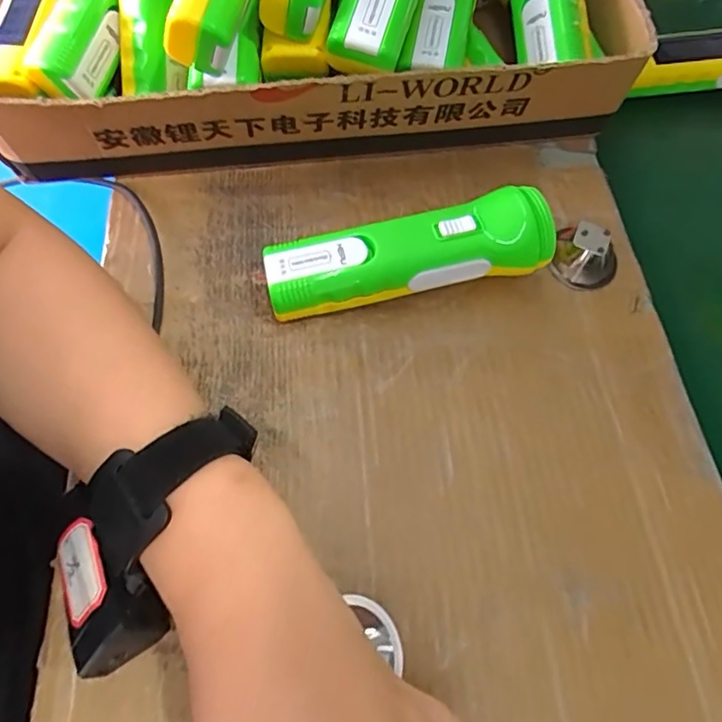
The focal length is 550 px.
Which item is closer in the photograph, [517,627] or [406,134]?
[517,627]

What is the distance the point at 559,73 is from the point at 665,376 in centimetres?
18.8

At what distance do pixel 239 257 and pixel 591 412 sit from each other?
0.224 m

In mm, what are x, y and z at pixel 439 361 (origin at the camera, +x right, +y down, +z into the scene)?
(44, -3, 326)

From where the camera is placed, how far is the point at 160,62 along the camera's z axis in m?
0.295

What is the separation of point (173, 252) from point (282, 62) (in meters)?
0.136

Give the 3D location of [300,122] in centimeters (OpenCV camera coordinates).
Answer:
(-3.8, -14.9, 31.8)

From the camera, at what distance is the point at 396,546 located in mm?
297

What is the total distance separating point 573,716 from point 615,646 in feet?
0.114

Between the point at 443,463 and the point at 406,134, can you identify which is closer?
the point at 443,463

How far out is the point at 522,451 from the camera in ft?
1.028

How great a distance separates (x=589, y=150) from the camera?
0.383 m

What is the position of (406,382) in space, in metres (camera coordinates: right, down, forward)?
(0.025, 0.009, 0.321)

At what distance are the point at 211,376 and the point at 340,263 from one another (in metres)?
0.097

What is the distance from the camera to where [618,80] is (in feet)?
1.071

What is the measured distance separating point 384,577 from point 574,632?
0.294 ft

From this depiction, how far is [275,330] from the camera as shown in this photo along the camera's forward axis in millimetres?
323

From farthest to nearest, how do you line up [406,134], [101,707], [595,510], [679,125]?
[679,125]
[406,134]
[595,510]
[101,707]

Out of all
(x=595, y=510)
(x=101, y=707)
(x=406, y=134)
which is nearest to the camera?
(x=101, y=707)

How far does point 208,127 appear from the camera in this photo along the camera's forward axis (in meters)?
0.309

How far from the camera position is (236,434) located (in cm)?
24.6

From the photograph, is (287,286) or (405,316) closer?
(287,286)

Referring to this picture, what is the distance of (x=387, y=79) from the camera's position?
0.292 meters
